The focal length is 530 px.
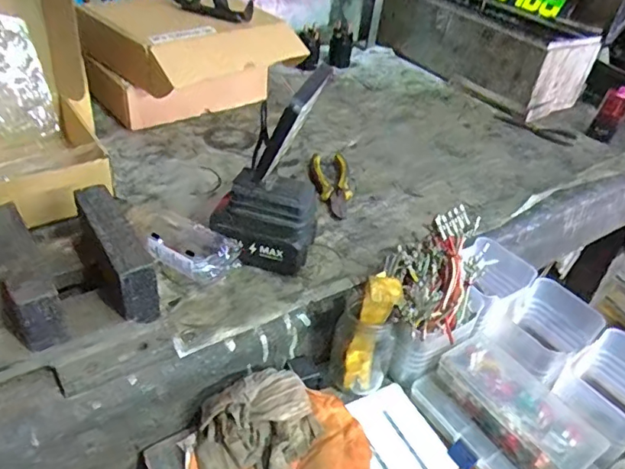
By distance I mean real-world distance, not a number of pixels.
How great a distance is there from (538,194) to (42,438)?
2.362ft

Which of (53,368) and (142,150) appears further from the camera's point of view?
(142,150)

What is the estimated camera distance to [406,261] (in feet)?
1.858

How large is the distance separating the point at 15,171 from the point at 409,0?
2.877 ft

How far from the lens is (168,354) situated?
1.618ft

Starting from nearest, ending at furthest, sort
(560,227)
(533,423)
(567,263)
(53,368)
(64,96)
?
(53,368) < (533,423) < (64,96) < (560,227) < (567,263)

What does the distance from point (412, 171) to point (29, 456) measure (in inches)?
24.58

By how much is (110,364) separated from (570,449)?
1.430 ft

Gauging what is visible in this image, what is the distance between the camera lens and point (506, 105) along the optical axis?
1.060m

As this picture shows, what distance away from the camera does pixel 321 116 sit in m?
0.925

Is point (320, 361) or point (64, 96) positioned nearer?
point (320, 361)

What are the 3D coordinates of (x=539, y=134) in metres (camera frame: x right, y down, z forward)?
(0.429, -0.190, 0.994)

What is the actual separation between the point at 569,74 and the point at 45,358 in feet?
3.395

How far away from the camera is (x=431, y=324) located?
52.5 centimetres

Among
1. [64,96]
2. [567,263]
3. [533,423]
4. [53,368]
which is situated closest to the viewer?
[53,368]

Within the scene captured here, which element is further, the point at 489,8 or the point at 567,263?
the point at 489,8

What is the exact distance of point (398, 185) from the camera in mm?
795

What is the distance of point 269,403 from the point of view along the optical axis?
0.491 metres

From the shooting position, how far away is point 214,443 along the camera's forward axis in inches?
19.18

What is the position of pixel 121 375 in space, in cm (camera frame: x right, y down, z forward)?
(-17.1, 12.6, 47.1)

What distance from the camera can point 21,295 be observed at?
0.416m

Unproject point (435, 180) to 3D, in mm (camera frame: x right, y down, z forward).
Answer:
(190, -84, 817)

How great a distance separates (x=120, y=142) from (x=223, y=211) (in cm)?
29.5
